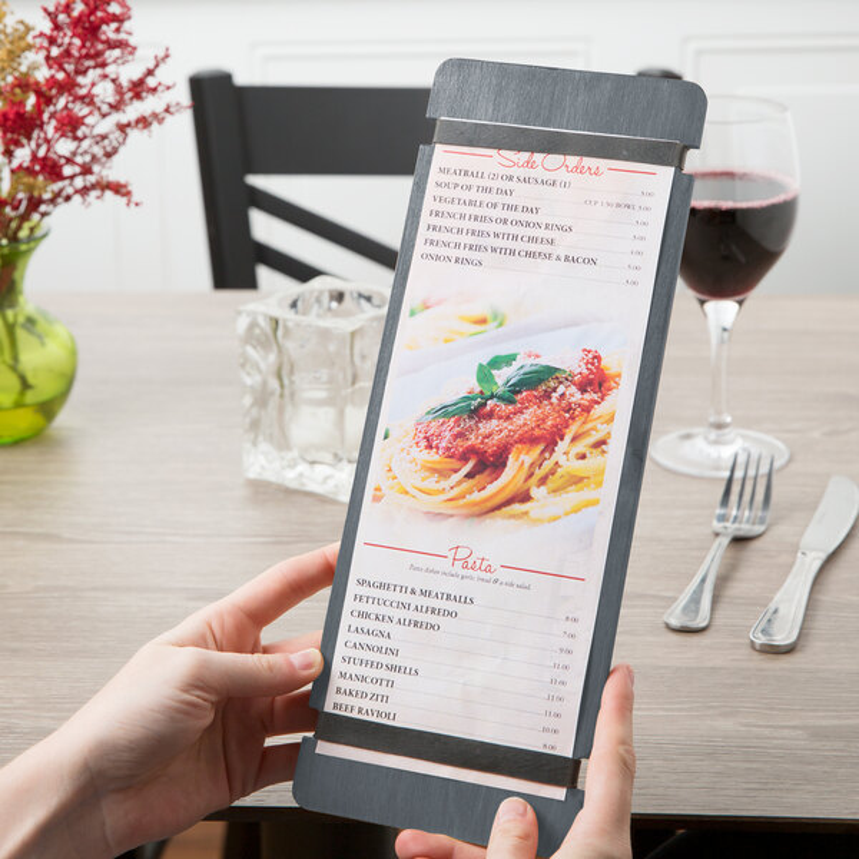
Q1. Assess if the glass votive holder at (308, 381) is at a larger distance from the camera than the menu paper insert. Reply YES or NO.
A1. YES

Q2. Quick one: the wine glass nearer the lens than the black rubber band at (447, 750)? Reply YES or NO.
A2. NO

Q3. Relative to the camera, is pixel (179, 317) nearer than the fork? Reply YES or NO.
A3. NO

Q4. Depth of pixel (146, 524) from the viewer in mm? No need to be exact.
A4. 908 mm

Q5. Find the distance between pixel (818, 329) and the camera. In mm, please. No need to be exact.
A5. 1153 mm

